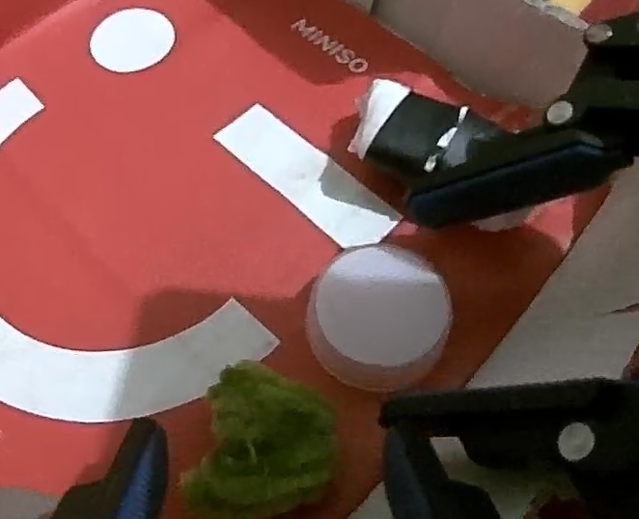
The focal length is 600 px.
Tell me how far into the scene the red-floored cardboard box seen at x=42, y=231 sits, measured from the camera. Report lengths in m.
about 0.167 meters
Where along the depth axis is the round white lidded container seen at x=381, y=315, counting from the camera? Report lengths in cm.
about 15.3 centimeters
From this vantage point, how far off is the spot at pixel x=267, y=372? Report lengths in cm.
about 13.4 centimeters
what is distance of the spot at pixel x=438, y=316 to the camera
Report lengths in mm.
about 154 millimeters
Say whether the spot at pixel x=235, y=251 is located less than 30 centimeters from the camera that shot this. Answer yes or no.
yes
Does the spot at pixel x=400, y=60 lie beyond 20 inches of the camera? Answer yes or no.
no
